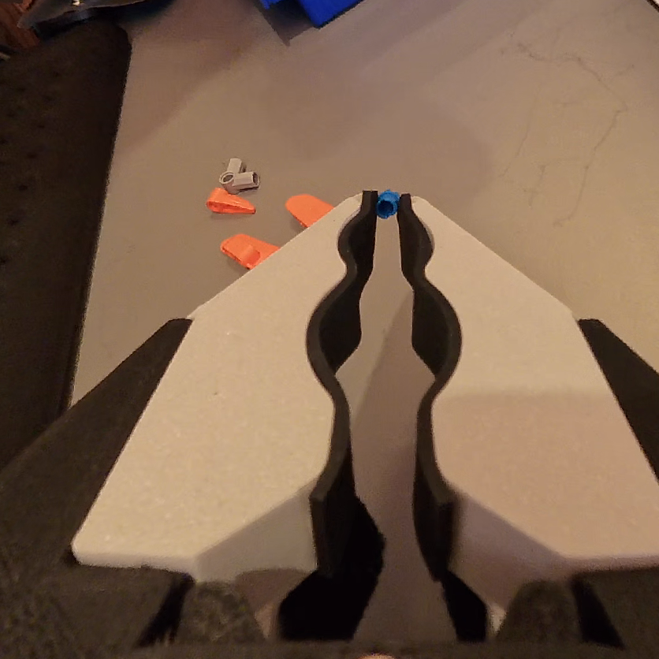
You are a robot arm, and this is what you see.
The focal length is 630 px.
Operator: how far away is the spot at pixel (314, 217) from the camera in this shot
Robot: Roughly 246 millimeters from the viewpoint.
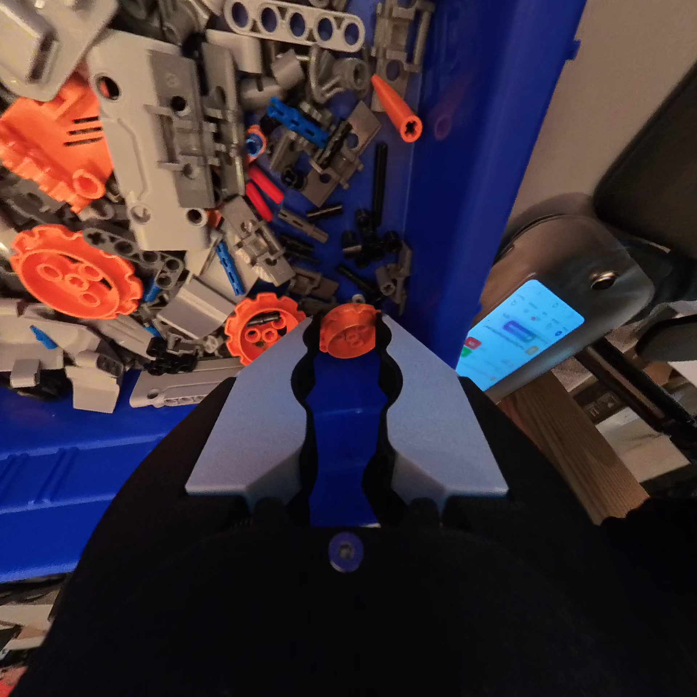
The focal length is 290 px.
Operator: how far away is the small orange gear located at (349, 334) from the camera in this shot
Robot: Roughly 143 millimeters from the viewpoint.
